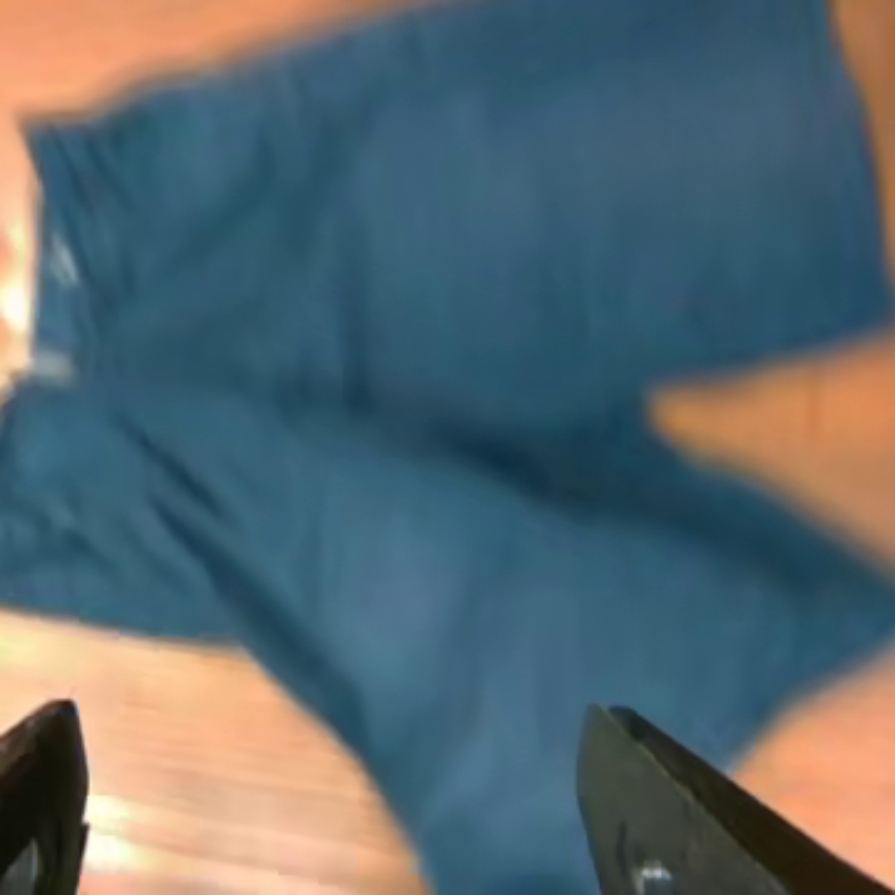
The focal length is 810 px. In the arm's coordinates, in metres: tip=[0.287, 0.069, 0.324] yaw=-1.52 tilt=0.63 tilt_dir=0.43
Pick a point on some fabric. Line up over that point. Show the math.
Fabric: pixel (503, 212)
Going straight down, the gripper lands at: (519, 614)
Error right in the image: about -0.007 m
Error up in the image: about 0.220 m
Image right, in the arm's axes = (cos(yaw), sin(yaw)) = (cos(-1.52), sin(-1.52)) = (0.051, -0.999)
Image up, in the arm's axes = (-sin(yaw), cos(yaw)) = (0.999, 0.051)
Move = error right * image right + error up * image up = -0.007 * (0.051, -0.999) + 0.220 * (0.999, 0.051) = (0.219, 0.018) m
Target = tip + move = (0.287, 0.069) + (0.219, 0.018) = (0.506, 0.087) m
Length of the move = sqrt(0.219^2 + 0.018^2) = 0.220 m
Lined up already (within 0.02 m)? 0.220 >= 0.02, so no
